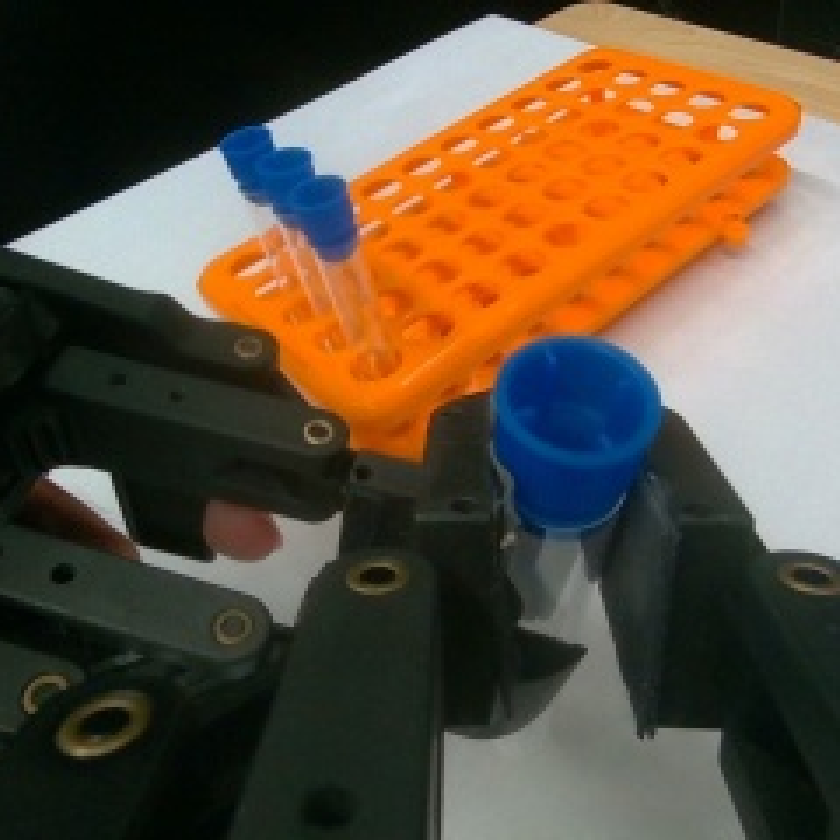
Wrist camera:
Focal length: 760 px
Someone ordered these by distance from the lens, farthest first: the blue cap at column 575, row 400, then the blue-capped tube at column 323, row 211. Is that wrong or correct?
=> wrong
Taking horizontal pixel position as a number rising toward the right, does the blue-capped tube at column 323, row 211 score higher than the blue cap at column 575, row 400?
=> no
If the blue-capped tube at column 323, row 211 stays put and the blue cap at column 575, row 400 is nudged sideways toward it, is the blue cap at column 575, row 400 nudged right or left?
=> left
